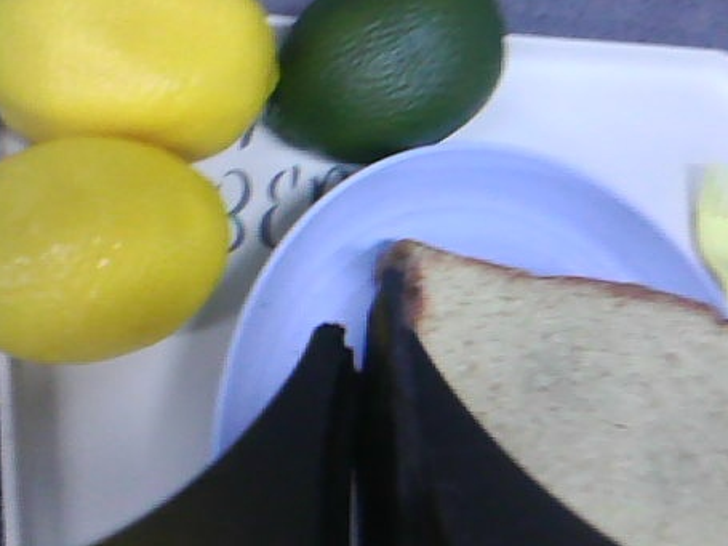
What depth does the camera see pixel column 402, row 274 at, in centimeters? Somewhere near 23.6 centimeters.
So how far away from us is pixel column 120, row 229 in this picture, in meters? 0.181 meters.
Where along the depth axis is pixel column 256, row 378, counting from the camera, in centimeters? About 23.7 centimeters from the camera.
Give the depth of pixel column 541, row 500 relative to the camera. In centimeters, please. Roughly 7.3 centimeters from the viewpoint.
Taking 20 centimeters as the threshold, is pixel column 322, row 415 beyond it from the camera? No
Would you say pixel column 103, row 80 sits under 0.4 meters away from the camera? Yes
